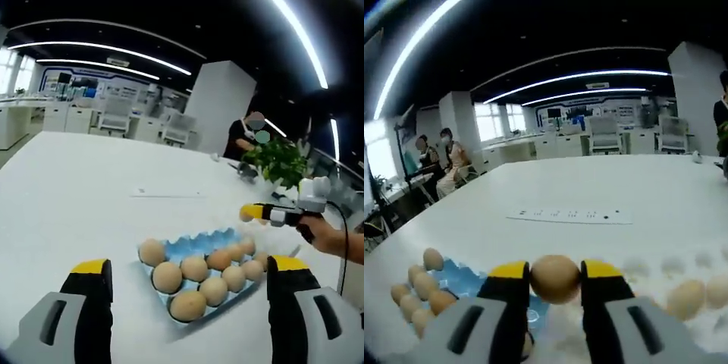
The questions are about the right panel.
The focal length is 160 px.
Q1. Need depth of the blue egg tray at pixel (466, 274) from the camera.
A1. I'd say 18 cm.

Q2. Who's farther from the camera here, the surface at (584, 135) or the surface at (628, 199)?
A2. The surface at (584, 135).

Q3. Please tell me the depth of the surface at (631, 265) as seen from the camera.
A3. The camera is 18 cm from the surface at (631, 265).

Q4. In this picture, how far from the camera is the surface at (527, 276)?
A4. Somewhere near 9 cm.

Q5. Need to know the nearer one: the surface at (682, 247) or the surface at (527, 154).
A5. The surface at (682, 247), by the look of it.

